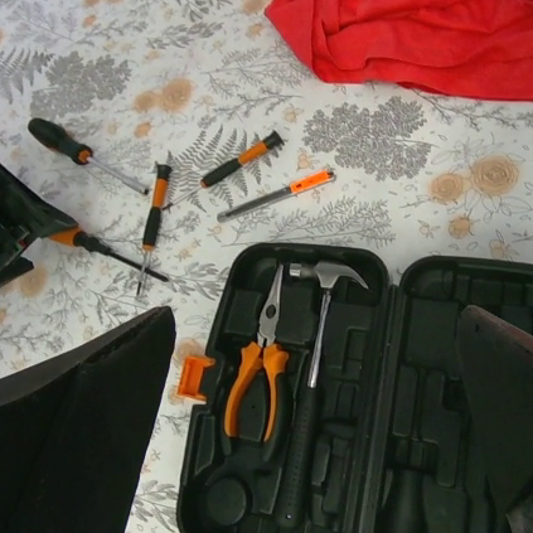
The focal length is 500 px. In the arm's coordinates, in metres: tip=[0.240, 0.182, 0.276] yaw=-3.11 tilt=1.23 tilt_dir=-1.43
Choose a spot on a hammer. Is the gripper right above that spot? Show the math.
Hammer: pixel (290, 504)
Going straight down, the gripper lands at: (415, 385)
Error right in the picture ≈ -0.099 m
Error up in the picture ≈ -0.085 m
Picture right, in the arm's axes = (cos(yaw), sin(yaw)) = (cos(-3.11), sin(-3.11)) = (-1.000, -0.032)
Picture up, in the arm's axes = (-sin(yaw), cos(yaw)) = (0.032, -1.000)
Move = error right × picture right + error up × picture up = -0.099 × (-1.000, -0.032) + (-0.085) × (0.032, -1.000) = (0.096, 0.088) m
New position = tip + move = (0.240, 0.182) + (0.096, 0.088) = (0.336, 0.270) m
Length of the move = √(0.096² + 0.088²) = 0.130 m
Lined up (within 0.02 m)? 0.130 ≥ 0.02, so no
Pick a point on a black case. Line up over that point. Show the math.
Black case: pixel (396, 465)
Going straight down, the gripper lands at: (415, 385)
Error right in the picture ≈ -0.018 m
Error up in the picture ≈ -0.056 m
Picture right, in the arm's axes = (cos(yaw), sin(yaw)) = (cos(-3.11), sin(-3.11)) = (-1.000, -0.032)
Picture up, in the arm's axes = (-sin(yaw), cos(yaw)) = (0.032, -1.000)
Move = error right × picture right + error up × picture up = -0.018 × (-1.000, -0.032) + (-0.056) × (0.032, -1.000) = (0.016, 0.057) m
New position = tip + move = (0.240, 0.182) + (0.016, 0.057) = (0.256, 0.239) m
Length of the move = √(0.016² + 0.057²) = 0.059 m
Lined up before moving (within 0.02 m)? 0.059 ≥ 0.02, so no
